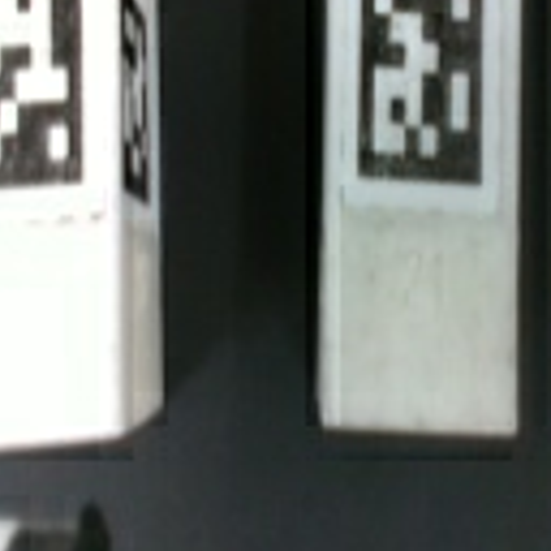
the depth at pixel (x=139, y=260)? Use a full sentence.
The z-distance from the camera to pixel (x=139, y=260) is 11.7 cm.
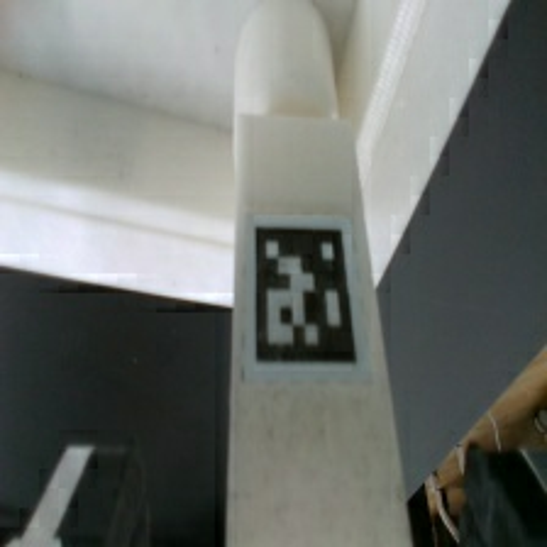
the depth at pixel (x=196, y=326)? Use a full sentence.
The z-distance from the camera to pixel (x=196, y=326) is 21.0 cm.
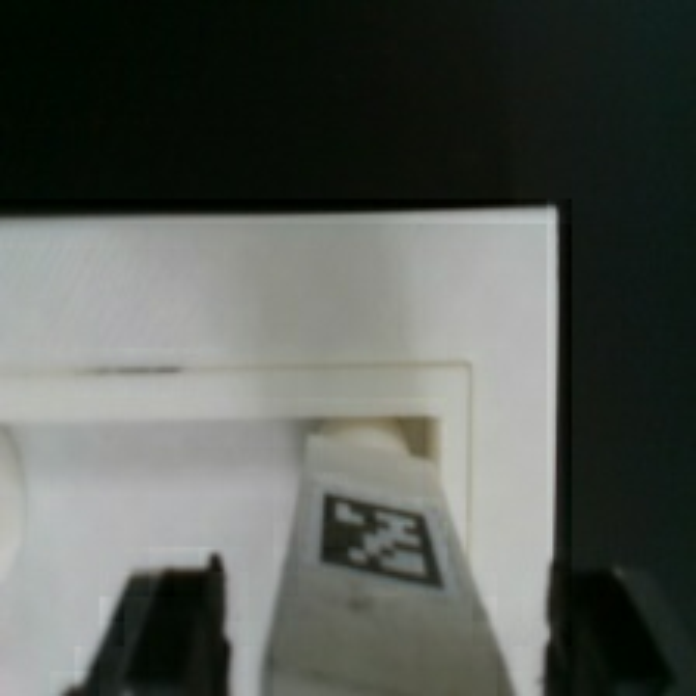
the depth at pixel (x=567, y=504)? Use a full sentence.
The z-distance from the camera to pixel (x=567, y=504) is 14.8 cm.
